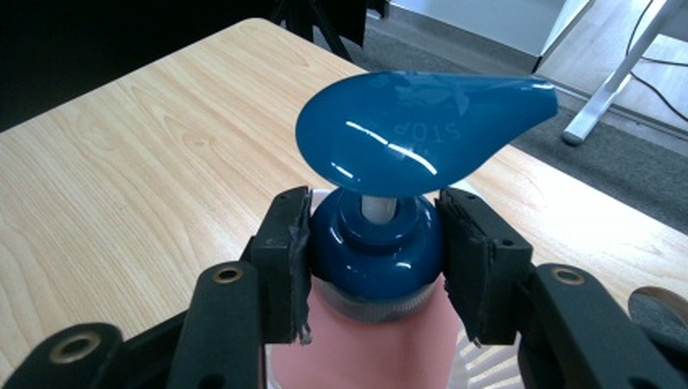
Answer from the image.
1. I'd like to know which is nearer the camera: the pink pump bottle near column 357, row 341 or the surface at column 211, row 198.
pink pump bottle near column 357, row 341
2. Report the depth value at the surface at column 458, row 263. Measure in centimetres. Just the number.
8.8
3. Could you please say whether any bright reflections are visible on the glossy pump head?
Yes, there are bright white highlights on its shiny surface.
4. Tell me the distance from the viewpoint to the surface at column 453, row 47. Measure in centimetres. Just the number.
153.4
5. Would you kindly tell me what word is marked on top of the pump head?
The word "STOP" is faintly marked on it.
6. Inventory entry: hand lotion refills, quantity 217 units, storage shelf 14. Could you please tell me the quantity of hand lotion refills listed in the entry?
217 units
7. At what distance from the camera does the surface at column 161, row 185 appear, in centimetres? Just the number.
31.4
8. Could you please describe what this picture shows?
A black two-fingered gripper is holding a pump bottle with a blue top and a pink body over a light wood-grain table, with a grey floor and a metal furniture leg in the background.
